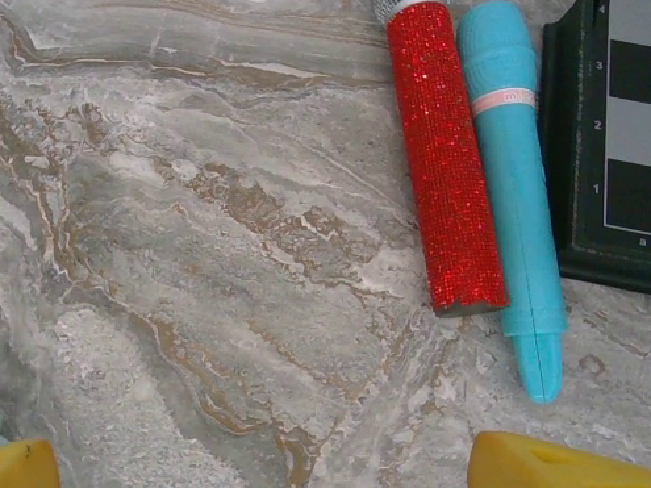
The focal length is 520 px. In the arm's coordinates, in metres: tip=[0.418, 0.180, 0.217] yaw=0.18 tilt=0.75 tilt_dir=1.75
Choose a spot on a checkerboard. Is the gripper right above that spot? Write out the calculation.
Checkerboard: at (625, 137)
Where the gripper would land: (263, 440)
Offset right in the image: about 0.205 m
Offset up in the image: about 0.159 m
Image right, in the arm's axes = (cos(yaw), sin(yaw)) = (cos(0.18), sin(0.18)) = (0.984, 0.179)
Image up, in the arm's axes = (-sin(yaw), cos(yaw)) = (-0.179, 0.984)
Move = offset right * image right + offset up * image up = 0.205 * (0.984, 0.179) + 0.159 * (-0.179, 0.984) = (0.173, 0.193) m
Target = tip + move = (0.418, 0.180) + (0.173, 0.193) = (0.591, 0.373) m
Distance to move = sqrt(0.173^2 + 0.193^2) = 0.259 m
Lined up (within 0.02 m)? 0.259 >= 0.02, so no
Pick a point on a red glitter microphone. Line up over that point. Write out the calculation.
Red glitter microphone: at (441, 149)
Where the gripper would land: (263, 440)
Offset right in the image: about 0.102 m
Offset up in the image: about 0.155 m
Image right, in the arm's axes = (cos(yaw), sin(yaw)) = (cos(0.18), sin(0.18)) = (0.984, 0.179)
Image up, in the arm's axes = (-sin(yaw), cos(yaw)) = (-0.179, 0.984)
Move = offset right * image right + offset up * image up = 0.102 * (0.984, 0.179) + 0.155 * (-0.179, 0.984) = (0.073, 0.171) m
Target = tip + move = (0.418, 0.180) + (0.073, 0.171) = (0.491, 0.351) m
Distance to move = sqrt(0.073^2 + 0.171^2) = 0.186 m
Lined up before the move (within 0.02 m)? 0.186 >= 0.02, so no
